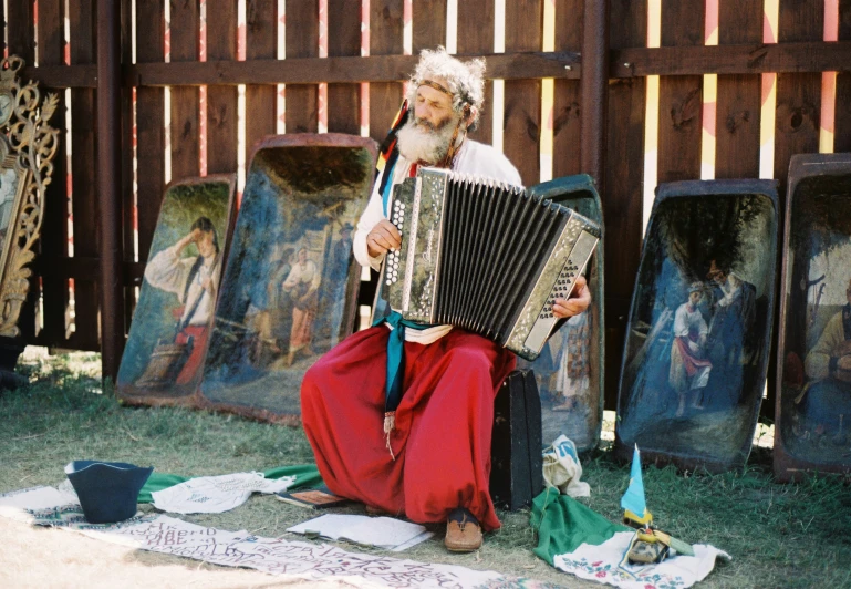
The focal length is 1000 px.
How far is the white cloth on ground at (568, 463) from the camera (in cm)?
413.3
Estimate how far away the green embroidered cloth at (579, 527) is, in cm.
367.4
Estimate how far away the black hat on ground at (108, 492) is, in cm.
363.1
